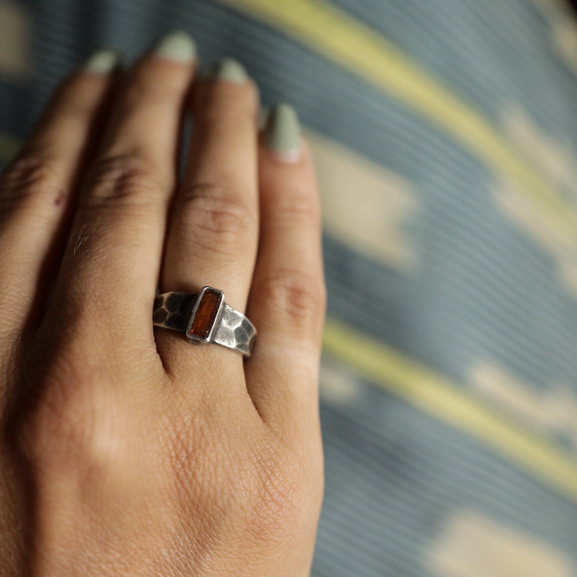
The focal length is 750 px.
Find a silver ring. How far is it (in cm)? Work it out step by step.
Position in the image: (205, 319)
Opposite edges: (155, 301), (255, 337)
Size in pixels = √((255 - 155)² + (337 - 301)²) = 106 px
Actual size ≈ 1.9 cm
Distance from the camera = focal length · actual size / size in pixels = 750 · 1.9 / 106 = 13.4 cm
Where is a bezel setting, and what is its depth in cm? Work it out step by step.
Position in the image: (214, 322)
Opposite edges: (196, 343), (215, 288)
Size in pixels = √((215 - 196)² + (343 - 288)²) = 58 px
Actual size ≈ 1.0 cm
Distance from the camera = focal length · actual size / size in pixels = 750 · 1.0 / 58 = 12.9 cm
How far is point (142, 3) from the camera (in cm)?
18.8
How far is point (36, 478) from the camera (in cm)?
12.0
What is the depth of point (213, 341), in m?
0.133
